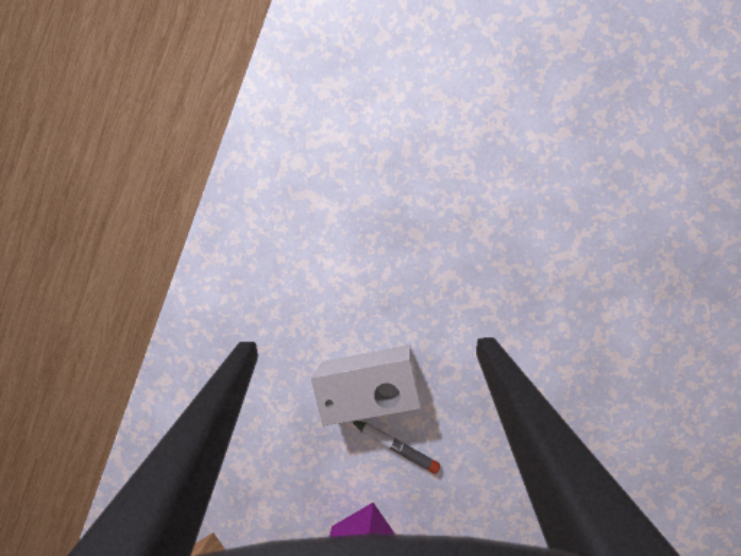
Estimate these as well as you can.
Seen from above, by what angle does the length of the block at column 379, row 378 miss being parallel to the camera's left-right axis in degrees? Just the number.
13
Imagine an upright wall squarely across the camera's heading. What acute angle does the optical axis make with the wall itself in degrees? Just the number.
8
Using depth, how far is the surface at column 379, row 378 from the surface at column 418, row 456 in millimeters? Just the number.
94
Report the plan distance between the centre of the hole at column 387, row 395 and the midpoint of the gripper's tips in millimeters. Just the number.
92
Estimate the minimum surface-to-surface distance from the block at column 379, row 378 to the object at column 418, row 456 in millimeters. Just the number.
14
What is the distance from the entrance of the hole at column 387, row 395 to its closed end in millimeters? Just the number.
23
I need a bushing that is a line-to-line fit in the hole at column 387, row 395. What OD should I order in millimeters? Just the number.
21
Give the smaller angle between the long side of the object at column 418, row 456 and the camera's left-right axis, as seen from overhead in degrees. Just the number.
28
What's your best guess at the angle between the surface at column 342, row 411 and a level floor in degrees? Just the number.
0
